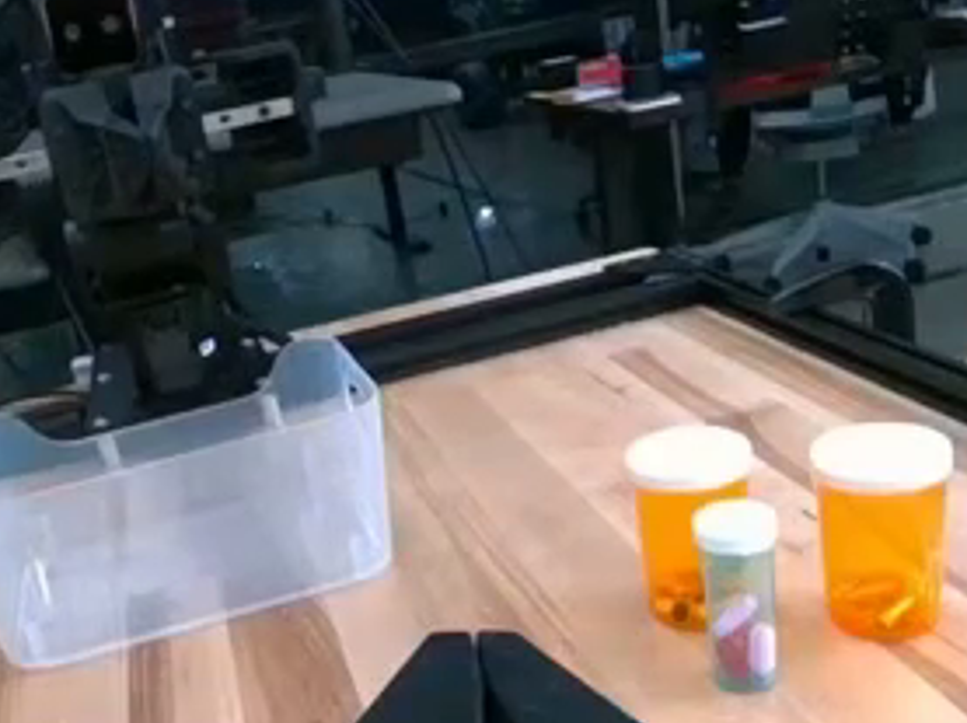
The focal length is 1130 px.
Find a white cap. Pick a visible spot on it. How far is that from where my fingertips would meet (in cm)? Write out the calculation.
Where the fingertips would meet: pixel (492, 674), depth ≈ 10.9 cm
White cap: pixel (692, 459), depth ≈ 40.9 cm
Ahead = object depth − fingertip depth = 40.9 − 10.9 = 30.0 cm
Right of the fingertips ≈ 10.2 cm
Down from the fingertips ≈ -2.7 cm
Total distance = √(ahead² + right² + down²) = √(30.0² + 10.2² + (-2.7)²) = 31.8 cm
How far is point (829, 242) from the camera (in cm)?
352.8
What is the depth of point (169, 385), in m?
0.56
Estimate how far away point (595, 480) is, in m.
0.55
